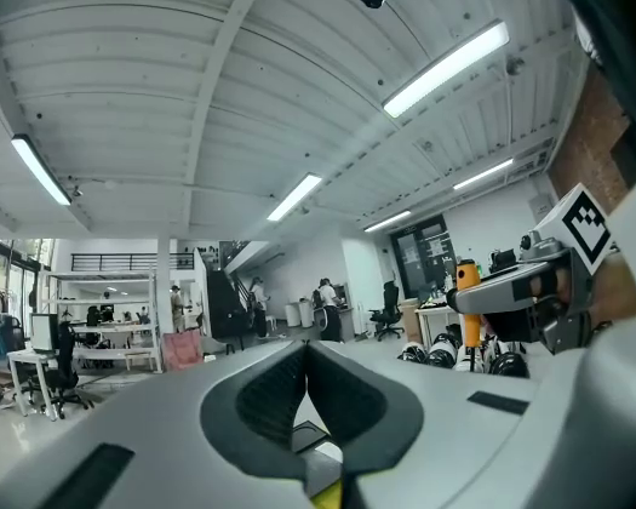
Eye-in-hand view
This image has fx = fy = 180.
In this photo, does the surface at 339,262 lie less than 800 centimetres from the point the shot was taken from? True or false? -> true
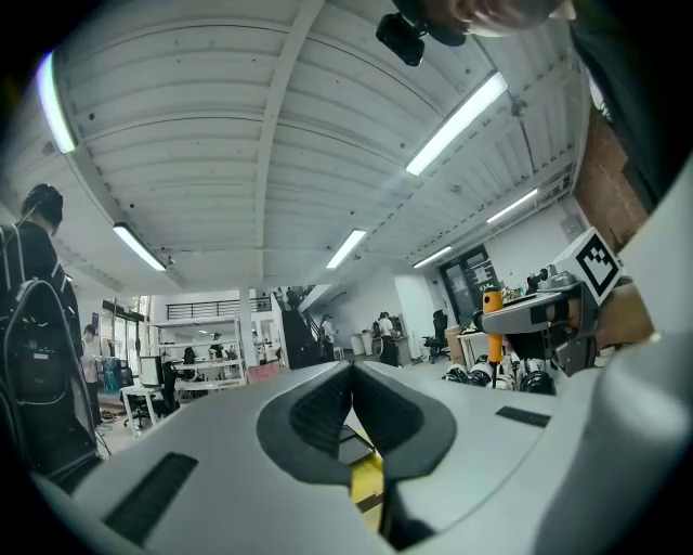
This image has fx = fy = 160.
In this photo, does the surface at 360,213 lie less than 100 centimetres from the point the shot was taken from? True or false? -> false
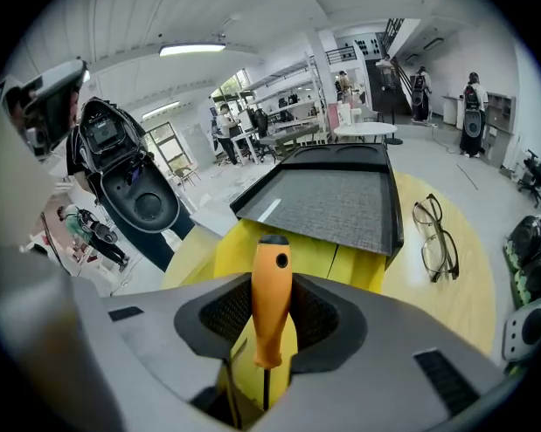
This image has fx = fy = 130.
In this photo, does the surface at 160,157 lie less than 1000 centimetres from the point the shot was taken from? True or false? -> true
